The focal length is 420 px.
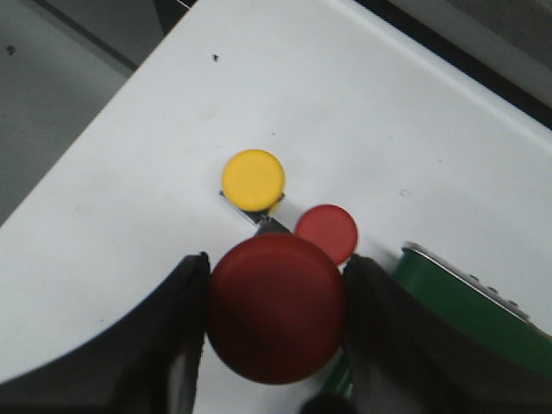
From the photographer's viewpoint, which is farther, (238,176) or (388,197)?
(388,197)

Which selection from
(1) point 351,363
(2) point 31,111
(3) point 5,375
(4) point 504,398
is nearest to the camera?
(4) point 504,398

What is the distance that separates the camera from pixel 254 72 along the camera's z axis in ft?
1.13

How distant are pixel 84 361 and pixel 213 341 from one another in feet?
0.14

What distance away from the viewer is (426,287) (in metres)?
0.25

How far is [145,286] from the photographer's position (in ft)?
1.00

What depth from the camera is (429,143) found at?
344 millimetres

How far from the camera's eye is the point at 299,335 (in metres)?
0.10

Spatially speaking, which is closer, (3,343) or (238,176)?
(238,176)

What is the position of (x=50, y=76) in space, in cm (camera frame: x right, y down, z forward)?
(-58.4, -28.8, 110.1)

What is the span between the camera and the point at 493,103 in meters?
0.35

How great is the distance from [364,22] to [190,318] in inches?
12.85

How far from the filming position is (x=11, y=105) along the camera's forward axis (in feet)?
3.54

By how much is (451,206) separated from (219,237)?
0.18 meters

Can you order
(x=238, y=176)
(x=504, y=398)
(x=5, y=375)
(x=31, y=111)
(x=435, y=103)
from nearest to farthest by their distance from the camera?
1. (x=504, y=398)
2. (x=238, y=176)
3. (x=5, y=375)
4. (x=435, y=103)
5. (x=31, y=111)

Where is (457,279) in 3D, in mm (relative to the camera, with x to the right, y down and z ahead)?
(107, 54, 252)

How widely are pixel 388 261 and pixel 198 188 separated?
6.09 inches

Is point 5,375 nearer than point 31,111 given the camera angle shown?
Yes

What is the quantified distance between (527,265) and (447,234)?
6.6 cm

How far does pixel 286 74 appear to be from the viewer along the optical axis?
34.6cm

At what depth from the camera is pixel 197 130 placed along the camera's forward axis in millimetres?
330

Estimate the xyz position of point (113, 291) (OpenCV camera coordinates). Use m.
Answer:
(-0.116, 0.074, 0.302)

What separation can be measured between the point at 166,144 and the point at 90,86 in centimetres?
89.9
